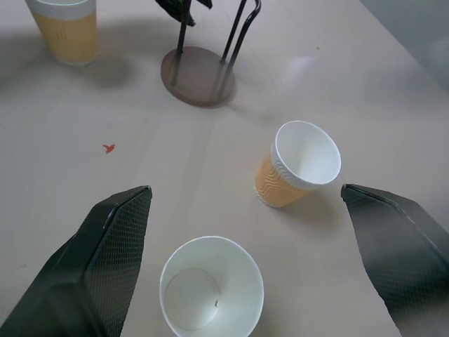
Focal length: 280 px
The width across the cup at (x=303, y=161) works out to 9.4 centimeters.
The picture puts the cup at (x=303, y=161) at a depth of 30.9 centimeters.
